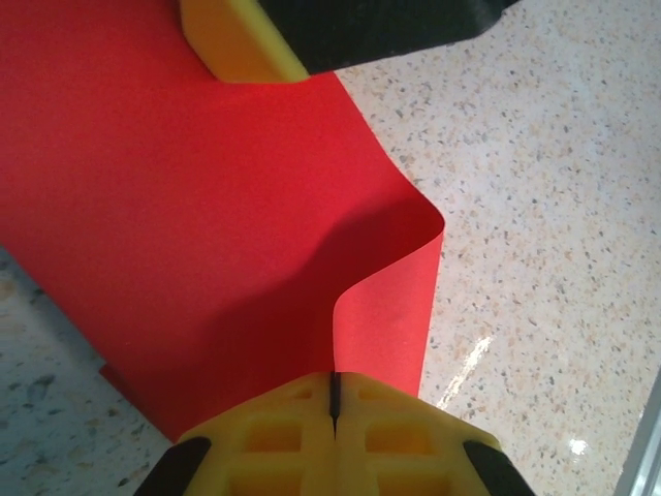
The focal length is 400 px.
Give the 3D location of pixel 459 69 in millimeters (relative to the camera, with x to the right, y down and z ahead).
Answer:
(50, -69, 156)

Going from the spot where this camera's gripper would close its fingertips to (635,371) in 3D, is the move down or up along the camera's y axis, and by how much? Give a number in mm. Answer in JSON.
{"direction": "down", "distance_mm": 34}

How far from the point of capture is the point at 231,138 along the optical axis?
105mm

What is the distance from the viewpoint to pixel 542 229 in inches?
7.08

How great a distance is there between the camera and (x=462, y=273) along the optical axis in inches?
5.97

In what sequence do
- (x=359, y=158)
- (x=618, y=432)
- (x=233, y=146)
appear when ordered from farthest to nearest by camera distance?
(x=618, y=432)
(x=359, y=158)
(x=233, y=146)

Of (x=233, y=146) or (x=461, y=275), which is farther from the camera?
(x=461, y=275)

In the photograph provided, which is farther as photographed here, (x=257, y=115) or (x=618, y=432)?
(x=618, y=432)

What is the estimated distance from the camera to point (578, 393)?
0.188 m

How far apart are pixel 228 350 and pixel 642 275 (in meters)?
0.241

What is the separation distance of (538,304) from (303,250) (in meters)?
0.118

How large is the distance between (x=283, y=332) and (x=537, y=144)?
0.146m

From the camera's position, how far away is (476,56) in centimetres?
16.2

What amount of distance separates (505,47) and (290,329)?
6.00 inches

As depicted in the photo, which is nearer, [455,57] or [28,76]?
[28,76]

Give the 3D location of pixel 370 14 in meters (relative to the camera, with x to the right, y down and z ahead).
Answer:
(0.007, -0.040, 0.069)

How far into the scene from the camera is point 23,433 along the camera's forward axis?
0.271 ft

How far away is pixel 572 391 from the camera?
18.6cm

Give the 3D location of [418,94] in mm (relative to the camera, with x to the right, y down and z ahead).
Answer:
(32, -55, 145)

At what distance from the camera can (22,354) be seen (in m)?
0.083

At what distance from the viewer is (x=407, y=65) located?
0.142 metres

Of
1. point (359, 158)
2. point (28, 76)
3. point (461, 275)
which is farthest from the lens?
point (461, 275)

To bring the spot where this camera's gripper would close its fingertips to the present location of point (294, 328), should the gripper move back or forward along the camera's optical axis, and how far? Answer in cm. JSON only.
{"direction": "forward", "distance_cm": 1.8}

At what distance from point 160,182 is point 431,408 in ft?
0.251

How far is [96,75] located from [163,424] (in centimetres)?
8.1

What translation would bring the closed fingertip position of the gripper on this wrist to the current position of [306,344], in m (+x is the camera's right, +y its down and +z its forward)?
(-0.008, -0.007, 0.019)

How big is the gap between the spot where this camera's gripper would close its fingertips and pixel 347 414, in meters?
0.024
